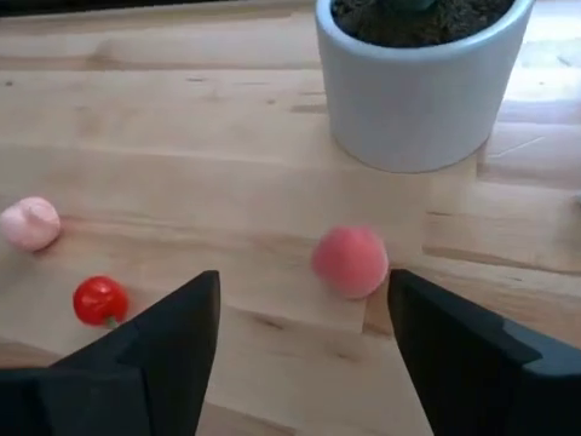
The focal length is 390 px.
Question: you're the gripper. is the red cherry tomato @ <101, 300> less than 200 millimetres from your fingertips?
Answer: Yep

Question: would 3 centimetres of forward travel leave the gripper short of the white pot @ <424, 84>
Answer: Yep

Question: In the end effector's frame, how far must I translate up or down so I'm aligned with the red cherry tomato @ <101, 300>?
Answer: 50 millimetres down.

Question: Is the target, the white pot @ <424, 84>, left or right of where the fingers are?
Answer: Right.

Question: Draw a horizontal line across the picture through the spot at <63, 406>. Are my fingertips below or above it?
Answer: Above.

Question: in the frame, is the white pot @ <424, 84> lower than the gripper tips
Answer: Nope.

